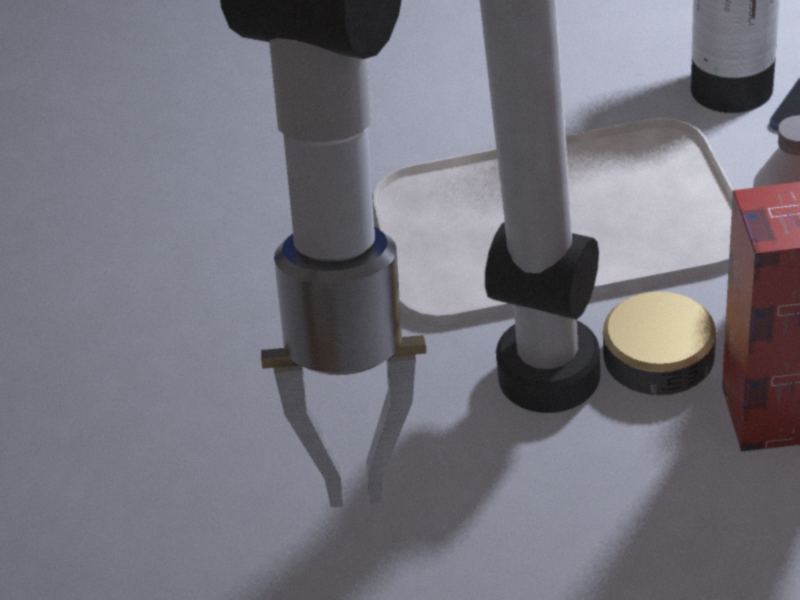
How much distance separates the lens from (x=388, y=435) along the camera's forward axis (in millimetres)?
801

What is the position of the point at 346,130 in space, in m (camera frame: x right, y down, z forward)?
(-0.025, -0.080, 0.693)

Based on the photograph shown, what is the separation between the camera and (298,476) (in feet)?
3.573

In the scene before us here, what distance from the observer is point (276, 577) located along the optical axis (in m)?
1.025

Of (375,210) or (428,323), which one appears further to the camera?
(375,210)

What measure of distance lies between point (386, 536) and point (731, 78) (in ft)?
1.820

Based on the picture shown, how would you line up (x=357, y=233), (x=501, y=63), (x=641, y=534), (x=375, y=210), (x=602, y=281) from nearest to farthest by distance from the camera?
(x=357, y=233) < (x=501, y=63) < (x=641, y=534) < (x=602, y=281) < (x=375, y=210)

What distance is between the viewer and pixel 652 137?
4.351ft

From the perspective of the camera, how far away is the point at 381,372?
3.795 feet

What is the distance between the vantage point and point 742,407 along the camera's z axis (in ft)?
3.379

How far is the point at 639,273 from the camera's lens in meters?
1.200

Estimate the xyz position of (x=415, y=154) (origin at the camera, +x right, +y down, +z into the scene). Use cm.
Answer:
(1.4, -13.5, 135.3)

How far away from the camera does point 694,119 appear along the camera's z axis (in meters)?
1.343

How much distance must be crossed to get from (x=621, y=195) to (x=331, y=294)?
0.600 meters

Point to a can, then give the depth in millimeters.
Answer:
[659,343], 1097 millimeters

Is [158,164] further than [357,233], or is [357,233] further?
[158,164]

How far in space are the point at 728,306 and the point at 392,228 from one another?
345mm

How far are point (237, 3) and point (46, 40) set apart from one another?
3.167ft
